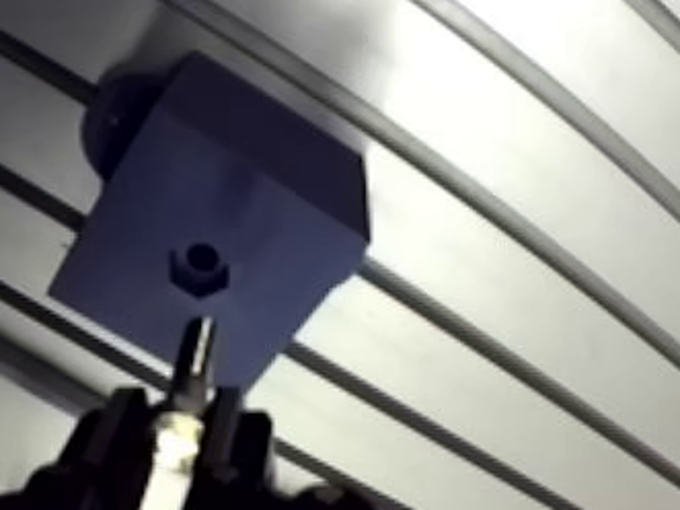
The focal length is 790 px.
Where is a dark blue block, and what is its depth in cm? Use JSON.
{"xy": [224, 237], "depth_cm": 22.8}
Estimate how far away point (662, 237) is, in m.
0.300
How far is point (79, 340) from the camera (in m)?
0.339
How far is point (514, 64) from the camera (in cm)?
27.1
